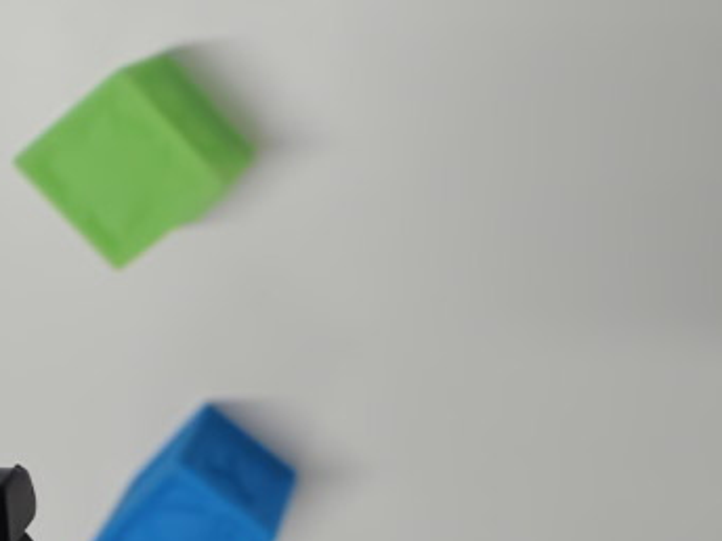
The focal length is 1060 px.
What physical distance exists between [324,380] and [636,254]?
0.146 m

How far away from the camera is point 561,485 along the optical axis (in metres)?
0.473

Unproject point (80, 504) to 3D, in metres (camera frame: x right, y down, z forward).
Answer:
(-0.124, 0.104, 0.502)

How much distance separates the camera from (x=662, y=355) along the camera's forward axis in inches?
17.67

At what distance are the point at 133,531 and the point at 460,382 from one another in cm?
14.5

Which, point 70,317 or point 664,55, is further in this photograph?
point 70,317

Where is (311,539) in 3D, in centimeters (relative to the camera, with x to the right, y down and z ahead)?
(-2.2, 12.2, 49.5)

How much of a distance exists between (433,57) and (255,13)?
0.072m

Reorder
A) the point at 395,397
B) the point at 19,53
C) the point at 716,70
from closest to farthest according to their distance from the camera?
the point at 716,70, the point at 19,53, the point at 395,397

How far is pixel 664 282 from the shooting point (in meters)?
0.438

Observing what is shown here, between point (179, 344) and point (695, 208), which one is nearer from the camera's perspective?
point (695, 208)

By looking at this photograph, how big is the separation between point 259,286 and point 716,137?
7.90 inches

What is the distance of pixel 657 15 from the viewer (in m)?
0.405

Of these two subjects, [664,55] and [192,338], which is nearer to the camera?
[664,55]

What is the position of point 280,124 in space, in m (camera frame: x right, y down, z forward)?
(-0.033, -0.059, 0.437)

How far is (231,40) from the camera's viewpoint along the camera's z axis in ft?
1.404

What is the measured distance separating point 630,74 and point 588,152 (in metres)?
0.035

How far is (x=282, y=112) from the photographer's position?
1.427 feet

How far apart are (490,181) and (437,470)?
13.5 centimetres

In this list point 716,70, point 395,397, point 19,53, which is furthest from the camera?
point 395,397

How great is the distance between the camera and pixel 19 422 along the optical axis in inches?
19.38

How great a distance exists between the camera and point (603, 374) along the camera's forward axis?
0.454 metres

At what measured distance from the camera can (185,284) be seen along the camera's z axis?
0.463 meters
